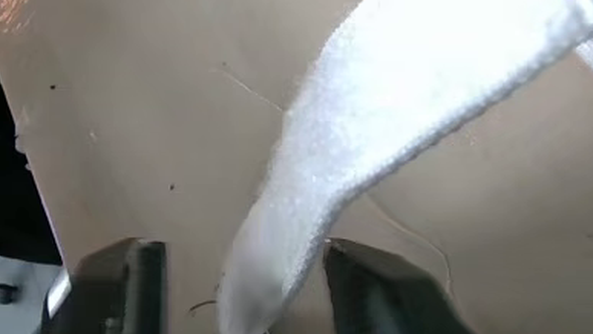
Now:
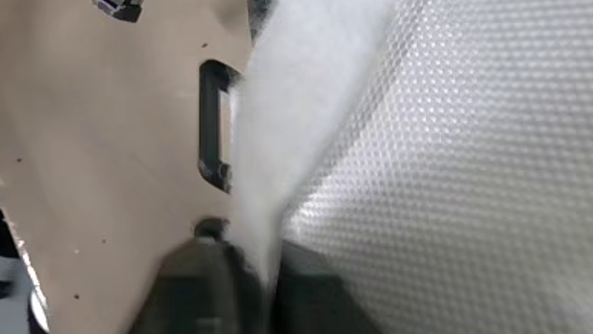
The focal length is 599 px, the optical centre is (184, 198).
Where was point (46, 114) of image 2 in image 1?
[96, 25]
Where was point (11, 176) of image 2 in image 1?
[40, 113]
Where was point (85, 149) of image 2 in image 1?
[150, 65]
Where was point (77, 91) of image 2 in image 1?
out of view
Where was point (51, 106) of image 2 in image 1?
[103, 14]
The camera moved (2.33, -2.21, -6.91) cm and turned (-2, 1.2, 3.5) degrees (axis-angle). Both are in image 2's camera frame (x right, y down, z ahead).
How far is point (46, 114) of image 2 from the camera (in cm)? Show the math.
In image 1: (96, 25)
Lens distortion: small
Without the rotation = (96, 25) rotated by (2, -1.2, -3.5) degrees = (71, 8)
Disparity in y = 8 - 114 = -106 px
Pixels from centre = 8 - 198 = -190 px
Depth = (focal length * move down - pixels from centre * move ahead) / disparity = (599 * (-2.21) - (-190) * (-6.91)) / (-106) = (-1323.79 - 1312.9) / (-106) = -2636.69 / (-106) = 24.9 cm
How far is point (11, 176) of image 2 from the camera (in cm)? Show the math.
In image 1: (40, 113)
Lens distortion: small
Without the rotation = (40, 113) rotated by (2, -1.2, -3.5) degrees = (20, 101)
Disparity in y = 101 - 176 = -75 px
Pixels from centre = 101 - 198 = -97 px
Depth = (focal length * move down - pixels from centre * move ahead) / disparity = (599 * (-2.21) - (-97) * (-6.91)) / (-75) = (-1323.79 - 670.27) / (-75) = -1994.06 / (-75) = 26.6 cm
